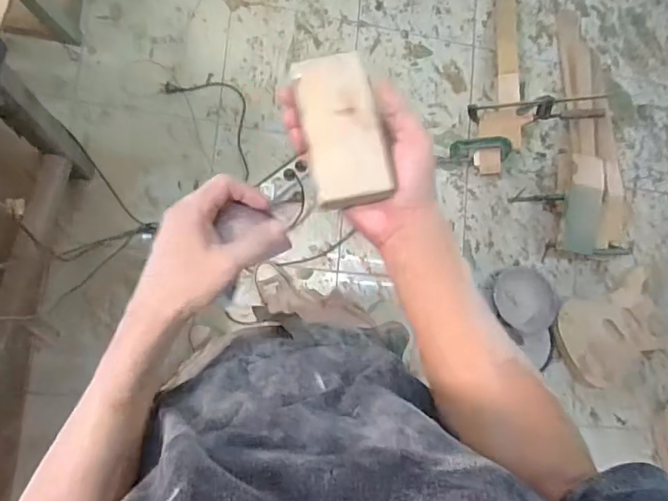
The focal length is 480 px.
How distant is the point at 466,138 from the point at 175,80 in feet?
2.864

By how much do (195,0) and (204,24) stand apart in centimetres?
8.0

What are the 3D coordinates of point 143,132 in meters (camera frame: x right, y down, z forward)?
(-0.541, -0.335, 1.326)

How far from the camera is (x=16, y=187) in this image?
3.225 feet

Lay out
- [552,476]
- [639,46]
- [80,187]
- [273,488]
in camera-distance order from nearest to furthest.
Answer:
[273,488] → [552,476] → [80,187] → [639,46]

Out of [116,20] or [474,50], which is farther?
[474,50]

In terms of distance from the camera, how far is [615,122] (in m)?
1.681

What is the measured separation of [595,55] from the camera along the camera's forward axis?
5.434 ft

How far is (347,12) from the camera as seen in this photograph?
4.845 feet

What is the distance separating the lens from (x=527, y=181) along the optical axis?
1.597 m

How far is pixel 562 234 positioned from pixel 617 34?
0.751 meters

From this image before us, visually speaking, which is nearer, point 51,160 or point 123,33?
point 51,160

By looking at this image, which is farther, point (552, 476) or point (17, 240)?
point (17, 240)

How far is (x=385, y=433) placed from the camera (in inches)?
12.03

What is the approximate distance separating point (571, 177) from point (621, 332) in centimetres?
50.6

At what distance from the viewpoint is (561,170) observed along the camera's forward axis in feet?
5.133

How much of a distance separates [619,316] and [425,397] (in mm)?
1387

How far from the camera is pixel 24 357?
115.3 cm

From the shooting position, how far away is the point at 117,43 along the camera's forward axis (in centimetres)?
132.0

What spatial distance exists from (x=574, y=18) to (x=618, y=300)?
92.6cm

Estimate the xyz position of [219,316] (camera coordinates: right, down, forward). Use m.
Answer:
(-0.320, 0.185, 1.314)

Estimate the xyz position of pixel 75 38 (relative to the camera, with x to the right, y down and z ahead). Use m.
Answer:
(-0.709, -0.582, 1.266)

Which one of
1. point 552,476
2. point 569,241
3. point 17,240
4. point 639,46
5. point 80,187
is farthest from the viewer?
point 639,46
